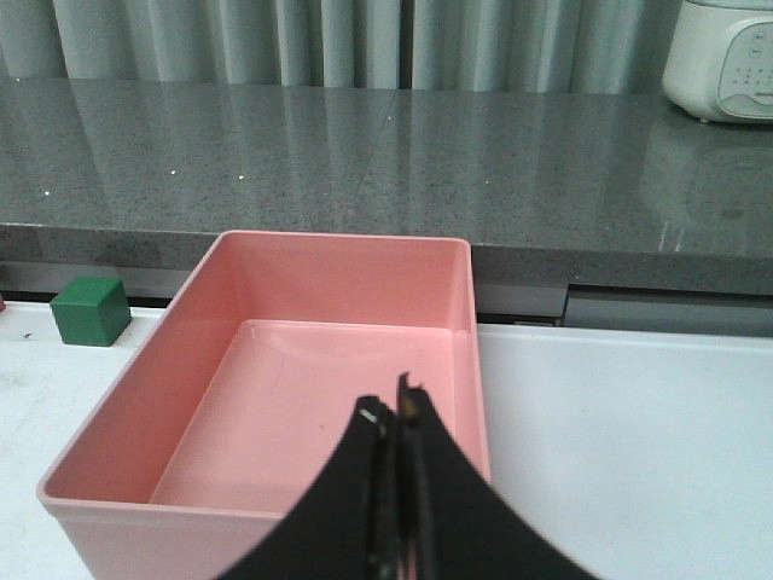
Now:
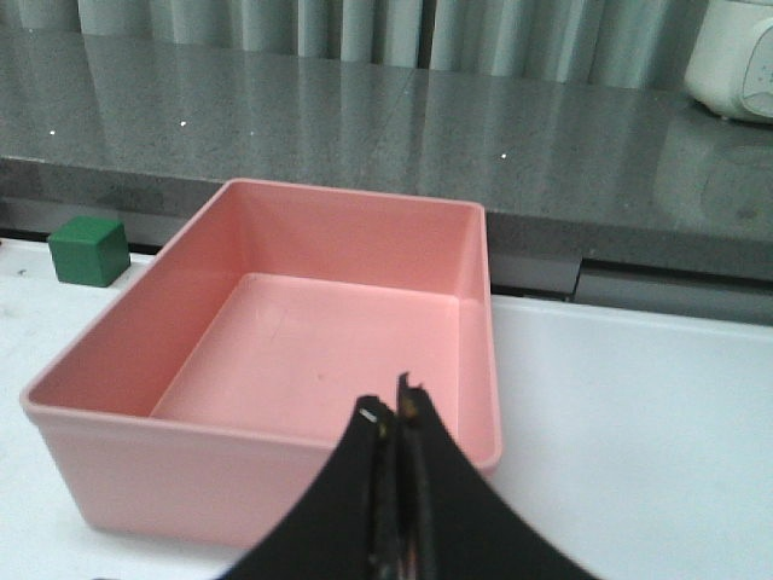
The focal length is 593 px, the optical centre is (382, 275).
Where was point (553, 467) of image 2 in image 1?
[550, 501]
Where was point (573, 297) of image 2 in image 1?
[562, 321]
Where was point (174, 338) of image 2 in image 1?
[178, 400]
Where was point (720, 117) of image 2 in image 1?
[699, 120]
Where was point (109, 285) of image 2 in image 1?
[112, 344]
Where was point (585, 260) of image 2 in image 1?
[571, 285]
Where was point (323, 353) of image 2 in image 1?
[323, 399]
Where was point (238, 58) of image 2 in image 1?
[223, 93]
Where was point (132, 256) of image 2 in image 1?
[132, 311]
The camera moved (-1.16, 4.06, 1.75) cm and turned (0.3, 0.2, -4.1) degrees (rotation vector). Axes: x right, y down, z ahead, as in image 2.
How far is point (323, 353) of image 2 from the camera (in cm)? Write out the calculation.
Same point in image 1: (323, 399)
Lens distortion: small
With the camera's turn undone = (323, 399) rotated by (-0.3, -0.2, 4.1) degrees = (312, 398)
Shift in y = 398 − 353 = 45 px
Pixels from centre = 398 − 275 = 123 px
Depth = (focal length × move down − pixels from centre × move ahead) ÷ shift = (593 × 4.06 − 123 × 1.75) ÷ 45 = (2407.58 − 215.25) ÷ 45 = 2192.33 ÷ 45 = 48.7 cm
